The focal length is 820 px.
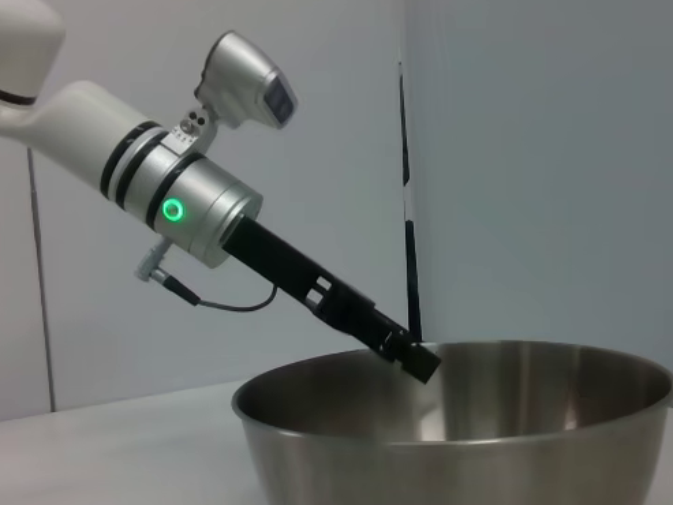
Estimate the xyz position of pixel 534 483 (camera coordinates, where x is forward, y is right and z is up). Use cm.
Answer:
(33.7, 8.2, -9.6)

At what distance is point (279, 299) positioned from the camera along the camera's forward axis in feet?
2.897

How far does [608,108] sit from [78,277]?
0.502 meters

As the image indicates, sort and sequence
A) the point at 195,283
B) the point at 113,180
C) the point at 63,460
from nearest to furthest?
the point at 113,180 < the point at 63,460 < the point at 195,283

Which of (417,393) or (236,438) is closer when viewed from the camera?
(417,393)

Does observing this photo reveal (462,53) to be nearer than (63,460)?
No

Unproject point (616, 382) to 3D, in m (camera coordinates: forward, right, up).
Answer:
(0.460, 0.158, -0.074)

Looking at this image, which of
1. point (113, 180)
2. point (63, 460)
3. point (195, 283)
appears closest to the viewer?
point (113, 180)

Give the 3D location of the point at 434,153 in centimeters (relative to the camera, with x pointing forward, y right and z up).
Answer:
(93.3, 11.1, 11.2)

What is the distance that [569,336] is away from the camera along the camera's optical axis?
789 millimetres

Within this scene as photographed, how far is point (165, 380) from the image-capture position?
82.8 cm

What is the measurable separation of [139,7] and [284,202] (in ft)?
0.769

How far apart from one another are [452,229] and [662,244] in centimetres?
27.8

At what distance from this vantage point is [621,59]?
0.701 metres

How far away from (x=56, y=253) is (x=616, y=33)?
0.530 metres

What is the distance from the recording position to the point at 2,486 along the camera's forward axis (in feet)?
1.957

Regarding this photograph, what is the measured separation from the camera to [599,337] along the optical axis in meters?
0.757

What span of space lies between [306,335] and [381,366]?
14.52 inches

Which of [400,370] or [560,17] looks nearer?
[400,370]

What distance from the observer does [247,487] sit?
1.832 ft

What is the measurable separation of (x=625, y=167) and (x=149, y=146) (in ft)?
1.388

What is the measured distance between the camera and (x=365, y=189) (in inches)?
36.76

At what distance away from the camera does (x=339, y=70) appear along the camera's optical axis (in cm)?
90.8
